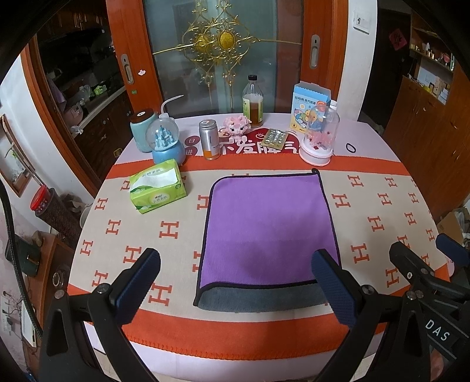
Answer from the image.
camera-frame move from the pink toy at pixel (237, 126) to the purple towel at pixel (266, 224): 6.0 cm right, 28.3 cm down and 15.6 cm back
In the frame, the green tissue pack relative to the purple towel at pixel (266, 224) is on the left.
From the green tissue pack at pixel (157, 186), the spot where the can at pixel (208, 126) is lies, in the camera's frame, 10.7 cm right, 16.4 cm up and 6.3 cm forward.
